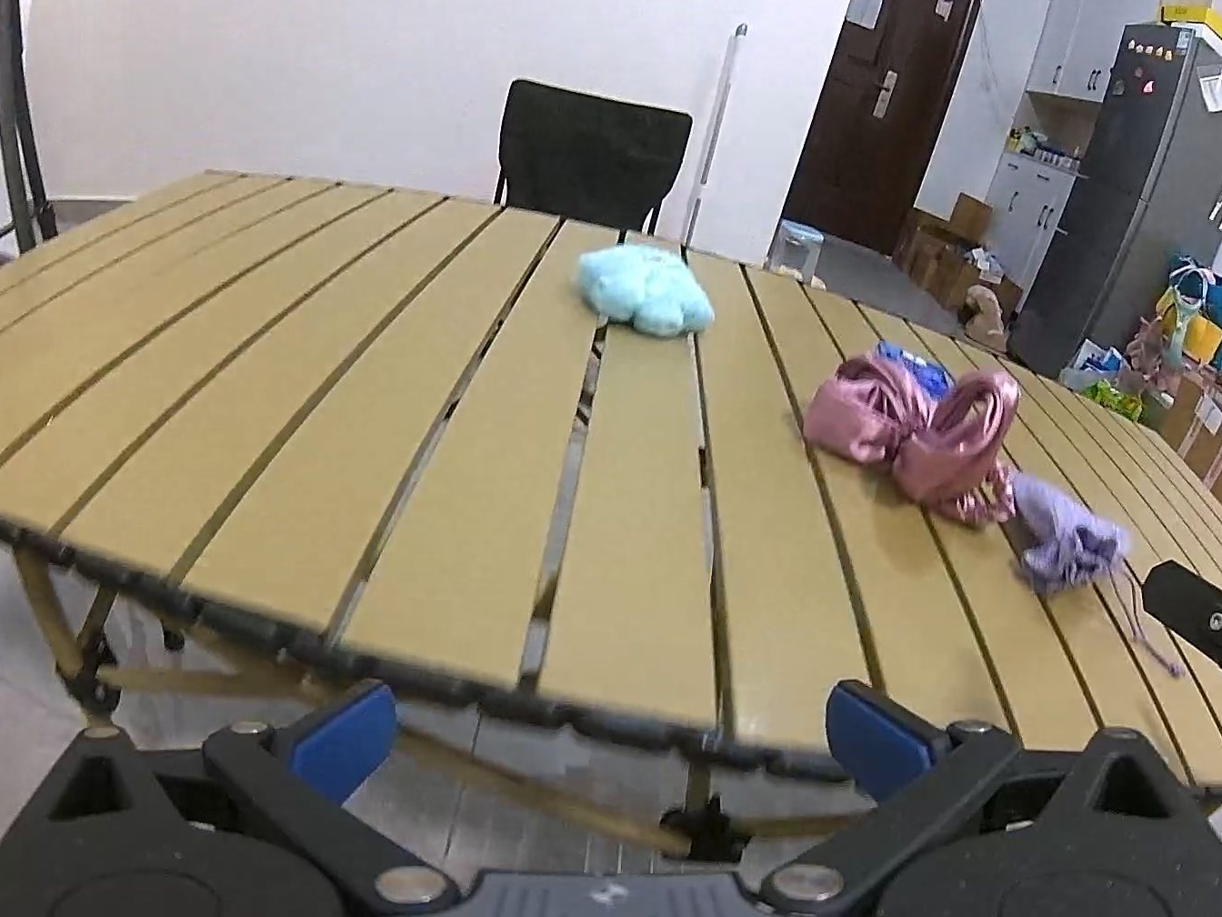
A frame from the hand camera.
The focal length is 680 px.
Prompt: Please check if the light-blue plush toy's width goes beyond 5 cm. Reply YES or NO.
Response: YES

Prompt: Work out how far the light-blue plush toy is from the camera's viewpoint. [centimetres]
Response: 42.0 cm

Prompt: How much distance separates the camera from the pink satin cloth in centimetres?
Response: 32.7 cm

